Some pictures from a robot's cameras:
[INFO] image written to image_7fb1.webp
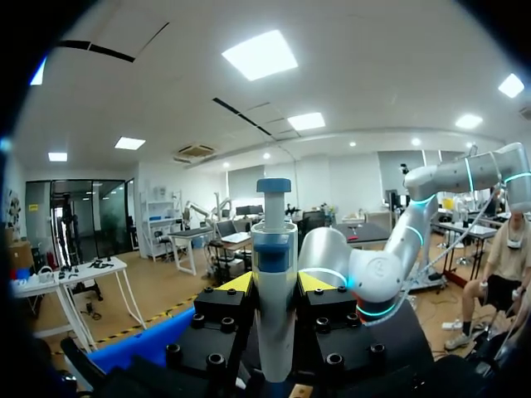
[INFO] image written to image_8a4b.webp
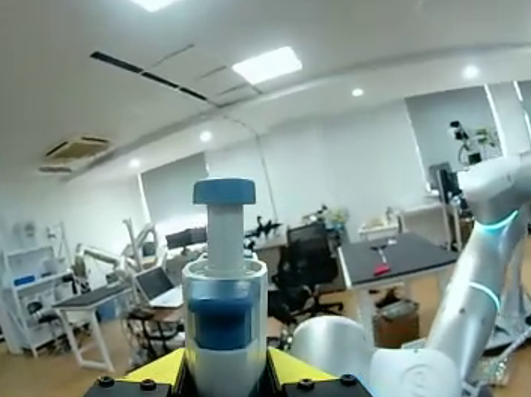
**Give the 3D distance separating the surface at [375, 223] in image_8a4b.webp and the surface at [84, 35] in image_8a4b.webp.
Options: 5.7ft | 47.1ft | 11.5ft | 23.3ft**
11.5ft

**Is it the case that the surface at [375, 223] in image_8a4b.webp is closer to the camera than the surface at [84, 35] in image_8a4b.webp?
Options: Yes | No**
No

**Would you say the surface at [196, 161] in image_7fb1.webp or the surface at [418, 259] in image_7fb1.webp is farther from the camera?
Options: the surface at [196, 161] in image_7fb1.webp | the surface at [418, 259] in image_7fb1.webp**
the surface at [196, 161] in image_7fb1.webp

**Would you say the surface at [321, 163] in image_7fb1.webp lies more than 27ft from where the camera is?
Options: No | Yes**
No

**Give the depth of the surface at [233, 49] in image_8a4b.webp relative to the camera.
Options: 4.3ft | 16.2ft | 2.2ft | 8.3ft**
8.3ft

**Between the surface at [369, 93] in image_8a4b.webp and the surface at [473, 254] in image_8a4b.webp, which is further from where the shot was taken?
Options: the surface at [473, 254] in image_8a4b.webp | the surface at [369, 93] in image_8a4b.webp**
the surface at [369, 93] in image_8a4b.webp

